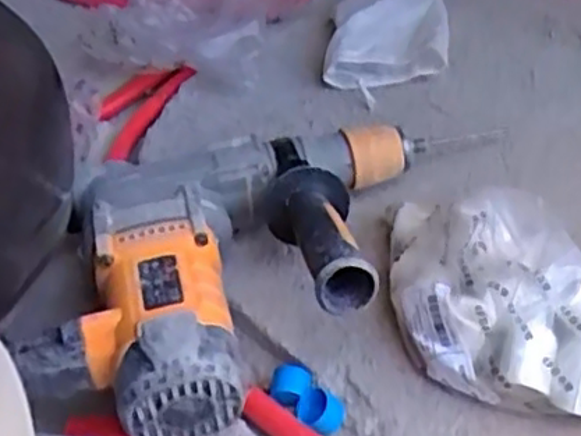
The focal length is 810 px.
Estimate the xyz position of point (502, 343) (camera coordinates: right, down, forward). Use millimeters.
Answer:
(141, 84, 535)

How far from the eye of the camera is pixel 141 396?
0.507 metres

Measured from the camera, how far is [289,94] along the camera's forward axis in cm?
80.0

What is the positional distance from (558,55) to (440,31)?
145 millimetres

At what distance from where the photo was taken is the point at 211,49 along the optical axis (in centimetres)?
83.9

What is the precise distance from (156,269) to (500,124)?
1.120 feet

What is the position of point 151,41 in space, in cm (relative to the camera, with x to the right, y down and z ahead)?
(-13.7, -17.5, 80.9)

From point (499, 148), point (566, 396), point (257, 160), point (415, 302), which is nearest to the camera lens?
point (566, 396)

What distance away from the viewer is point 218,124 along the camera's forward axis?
0.808m

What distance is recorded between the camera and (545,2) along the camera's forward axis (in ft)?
2.779

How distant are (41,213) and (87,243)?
1.098 ft

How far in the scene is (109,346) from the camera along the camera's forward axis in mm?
542

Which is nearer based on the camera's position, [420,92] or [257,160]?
[257,160]

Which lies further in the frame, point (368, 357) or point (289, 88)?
point (289, 88)

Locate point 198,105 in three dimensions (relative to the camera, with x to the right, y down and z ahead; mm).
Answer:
(-93, -116, 840)

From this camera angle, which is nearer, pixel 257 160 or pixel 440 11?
pixel 257 160

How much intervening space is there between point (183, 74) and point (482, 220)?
0.384m

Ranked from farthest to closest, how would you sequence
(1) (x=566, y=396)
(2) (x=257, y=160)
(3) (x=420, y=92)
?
1. (3) (x=420, y=92)
2. (2) (x=257, y=160)
3. (1) (x=566, y=396)

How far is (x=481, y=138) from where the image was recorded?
28.23 inches

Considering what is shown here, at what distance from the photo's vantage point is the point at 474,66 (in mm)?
786

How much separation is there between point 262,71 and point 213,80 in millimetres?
51

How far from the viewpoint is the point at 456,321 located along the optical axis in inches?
21.46

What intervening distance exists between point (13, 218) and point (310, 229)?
0.339 m
